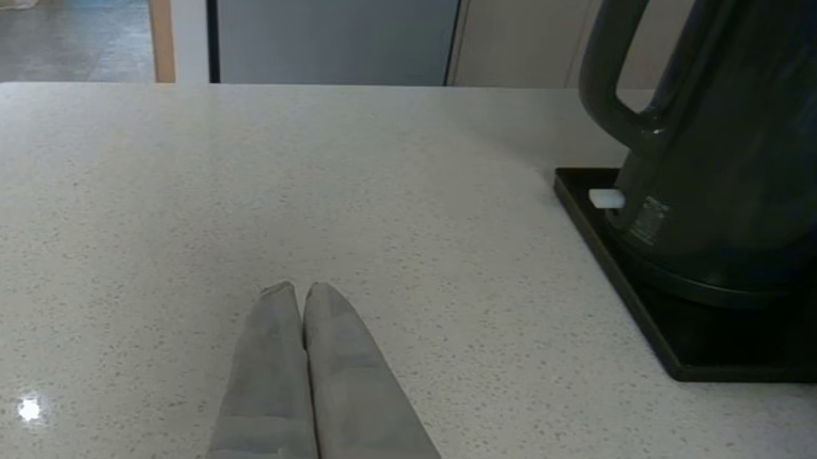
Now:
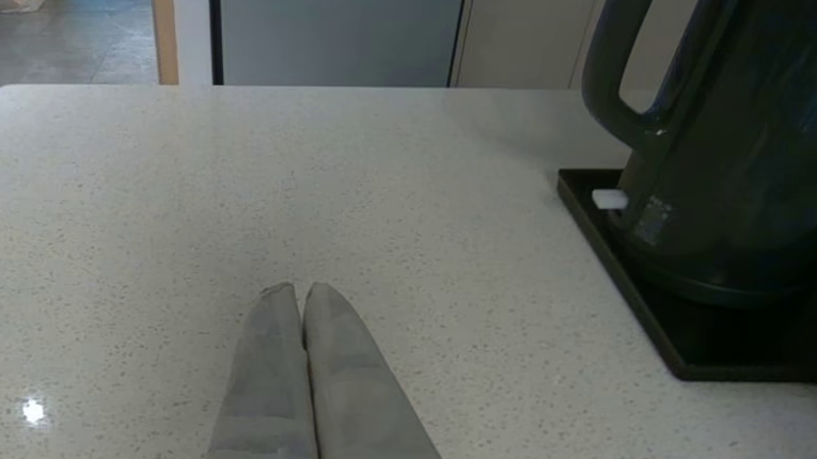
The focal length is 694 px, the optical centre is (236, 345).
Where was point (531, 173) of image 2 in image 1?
[528, 172]
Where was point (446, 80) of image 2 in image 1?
[444, 78]
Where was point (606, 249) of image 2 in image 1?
[602, 249]
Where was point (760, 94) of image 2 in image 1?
[758, 94]
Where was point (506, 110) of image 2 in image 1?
[503, 109]
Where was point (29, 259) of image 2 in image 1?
[24, 259]
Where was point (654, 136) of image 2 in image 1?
[651, 135]
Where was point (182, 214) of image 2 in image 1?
[177, 212]
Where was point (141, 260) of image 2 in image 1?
[136, 260]
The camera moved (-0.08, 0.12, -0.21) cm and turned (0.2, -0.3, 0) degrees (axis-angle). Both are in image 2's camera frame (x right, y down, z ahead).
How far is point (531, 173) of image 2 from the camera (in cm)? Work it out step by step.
Match in image 1: (528, 172)
Lens distortion: small
With the camera's turn undone = (528, 172) rotated by (-0.2, 0.3, 0) degrees = (532, 174)
Shift in x = 532 − 531 = 1 px, too small to triangulate
Depth ≈ 61.7 cm
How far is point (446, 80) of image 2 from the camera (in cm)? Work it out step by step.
Match in image 1: (444, 78)
Lens distortion: small
With the camera's turn undone = (444, 78) rotated by (-0.2, 0.3, 0) degrees = (448, 80)
Shift in x = 448 − 446 = 2 px, too small to triangulate
Depth ≈ 187.5 cm
